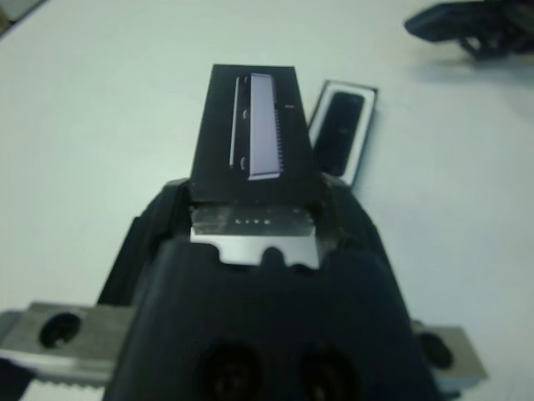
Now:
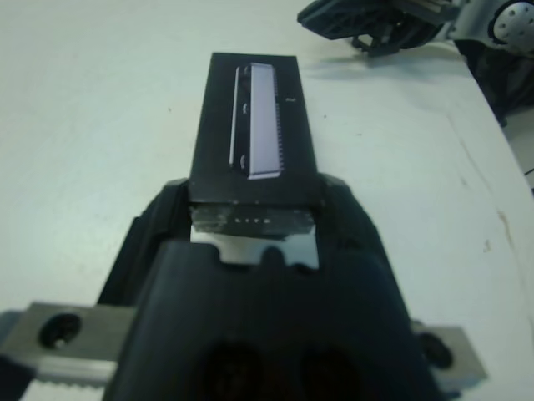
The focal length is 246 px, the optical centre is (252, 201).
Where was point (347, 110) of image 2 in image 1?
[437, 108]
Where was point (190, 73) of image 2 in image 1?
[300, 70]
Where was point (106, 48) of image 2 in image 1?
[241, 48]
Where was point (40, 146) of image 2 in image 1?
[195, 119]
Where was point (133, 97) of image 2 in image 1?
hidden
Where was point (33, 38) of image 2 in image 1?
[192, 39]
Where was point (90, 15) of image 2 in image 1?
[231, 19]
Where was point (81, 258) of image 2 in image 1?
hidden
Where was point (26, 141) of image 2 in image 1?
[187, 115]
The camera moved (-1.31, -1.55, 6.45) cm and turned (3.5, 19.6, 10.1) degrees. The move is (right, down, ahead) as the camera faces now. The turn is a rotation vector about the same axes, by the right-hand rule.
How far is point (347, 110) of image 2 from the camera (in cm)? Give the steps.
Same point in image 1: (437, 108)
Lens distortion: small
Corrected for the turn = (437, 108) rotated by (-3.5, -19.6, -10.1) degrees = (313, 119)
Shift in x = 313 − 347 = -34 px
Pixels from centre = 313 − 252 = 61 px
Depth = (focal length × move right − pixels from centre × move ahead) ÷ shift = (246 × (-1.31) − 61 × 6.45) ÷ (-34) = (-322.26 − 393.45) ÷ (-34) = -715.71 ÷ (-34) = 21.1 cm
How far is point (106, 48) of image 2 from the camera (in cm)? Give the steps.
Same point in image 1: (241, 48)
Lens distortion: small
Corrected for the turn = (241, 48) rotated by (-3.5, -19.6, -10.1) degrees = (126, 67)
Shift in x = 126 − 106 = 20 px
Pixels from centre = 126 − 252 = -126 px
Depth = (focal length × move right − pixels from centre × move ahead) ÷ shift = (246 × (-1.31) − (-126) × 6.45) ÷ 20 = (-322.26 − (-812.7)) ÷ 20 = 490.44 ÷ 20 = 24.5 cm
